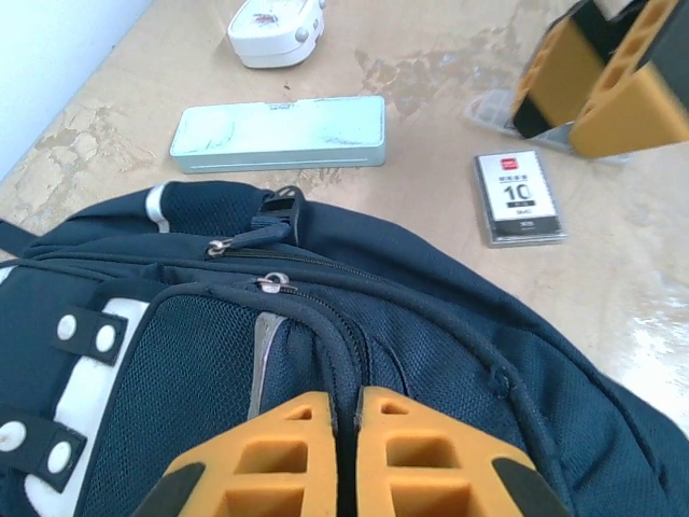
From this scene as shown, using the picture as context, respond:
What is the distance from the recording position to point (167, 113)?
0.45 m

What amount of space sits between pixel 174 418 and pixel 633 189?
364 mm

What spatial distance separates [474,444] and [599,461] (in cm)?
7.5

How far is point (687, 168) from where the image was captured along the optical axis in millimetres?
332

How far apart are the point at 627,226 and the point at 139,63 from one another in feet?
1.76

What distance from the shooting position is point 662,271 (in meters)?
0.29

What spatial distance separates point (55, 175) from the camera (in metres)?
0.42

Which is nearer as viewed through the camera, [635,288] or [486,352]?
[486,352]

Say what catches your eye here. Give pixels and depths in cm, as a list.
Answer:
- small card pack (520, 197): 32.6 cm
- student bag (452, 323): 12.4 cm

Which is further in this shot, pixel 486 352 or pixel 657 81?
pixel 657 81

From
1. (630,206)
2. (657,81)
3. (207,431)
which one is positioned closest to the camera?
(207,431)

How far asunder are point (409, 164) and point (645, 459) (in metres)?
0.29

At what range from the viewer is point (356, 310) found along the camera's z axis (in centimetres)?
13.5

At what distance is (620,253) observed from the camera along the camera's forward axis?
304 millimetres

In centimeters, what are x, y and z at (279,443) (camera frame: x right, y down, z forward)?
(-1.0, 3.2, 7.2)

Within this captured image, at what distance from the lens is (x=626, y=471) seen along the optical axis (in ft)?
0.38

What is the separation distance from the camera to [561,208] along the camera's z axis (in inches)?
12.93

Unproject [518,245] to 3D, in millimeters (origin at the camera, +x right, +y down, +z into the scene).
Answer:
(134, -8, 315)
